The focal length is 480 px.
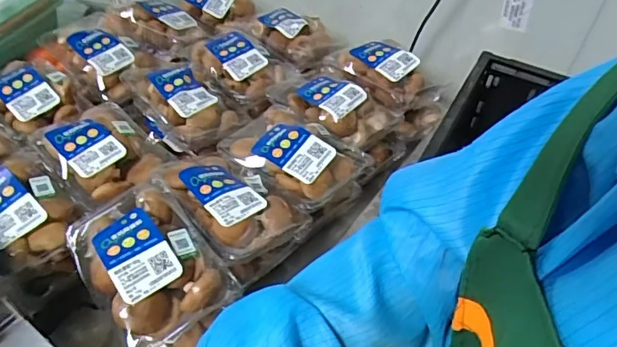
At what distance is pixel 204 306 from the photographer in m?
0.484

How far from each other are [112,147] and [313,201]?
267mm

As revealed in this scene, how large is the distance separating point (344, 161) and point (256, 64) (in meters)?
0.262

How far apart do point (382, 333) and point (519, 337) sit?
0.115m

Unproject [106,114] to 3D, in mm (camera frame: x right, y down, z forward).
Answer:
(-278, -82, 661)

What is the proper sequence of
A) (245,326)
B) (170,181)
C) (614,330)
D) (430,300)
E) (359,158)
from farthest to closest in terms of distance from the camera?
(359,158)
(170,181)
(430,300)
(245,326)
(614,330)

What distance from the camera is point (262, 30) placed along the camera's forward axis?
0.886 metres

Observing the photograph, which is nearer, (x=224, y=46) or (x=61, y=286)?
(x=61, y=286)

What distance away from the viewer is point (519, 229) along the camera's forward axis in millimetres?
234

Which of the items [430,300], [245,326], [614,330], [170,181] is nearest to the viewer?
[614,330]

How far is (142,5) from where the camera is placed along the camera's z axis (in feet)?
2.844

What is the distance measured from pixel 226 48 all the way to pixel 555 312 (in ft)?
2.324

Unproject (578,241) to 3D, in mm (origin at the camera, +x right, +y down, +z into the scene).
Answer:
(116, 29, 206)

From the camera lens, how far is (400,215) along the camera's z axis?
12.92 inches

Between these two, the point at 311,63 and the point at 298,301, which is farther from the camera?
the point at 311,63

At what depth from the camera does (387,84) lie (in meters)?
0.770

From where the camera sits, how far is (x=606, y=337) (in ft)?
0.592

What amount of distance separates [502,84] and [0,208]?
2.424ft

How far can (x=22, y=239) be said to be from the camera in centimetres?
53.8

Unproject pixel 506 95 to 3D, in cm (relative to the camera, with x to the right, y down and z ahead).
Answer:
(33.4, -13.2, 81.1)

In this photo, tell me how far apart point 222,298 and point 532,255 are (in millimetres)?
362

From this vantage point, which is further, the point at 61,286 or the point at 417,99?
the point at 417,99

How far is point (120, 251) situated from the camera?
483 mm
